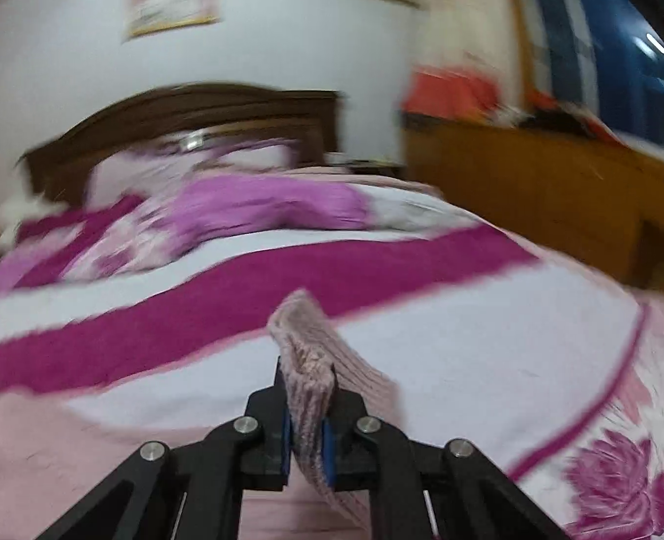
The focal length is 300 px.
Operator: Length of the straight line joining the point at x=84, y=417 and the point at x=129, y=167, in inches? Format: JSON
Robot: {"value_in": 57.4}
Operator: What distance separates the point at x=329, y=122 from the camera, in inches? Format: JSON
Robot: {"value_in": 65.1}
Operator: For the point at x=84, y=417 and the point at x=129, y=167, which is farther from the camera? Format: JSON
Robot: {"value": "point at x=129, y=167"}
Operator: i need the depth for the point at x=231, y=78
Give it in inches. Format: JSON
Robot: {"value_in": 54.5}
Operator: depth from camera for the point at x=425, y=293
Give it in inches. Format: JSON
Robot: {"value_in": 11.7}
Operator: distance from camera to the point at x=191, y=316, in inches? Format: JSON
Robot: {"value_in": 11.2}
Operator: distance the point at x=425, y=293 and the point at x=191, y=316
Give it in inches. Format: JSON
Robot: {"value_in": 9.6}
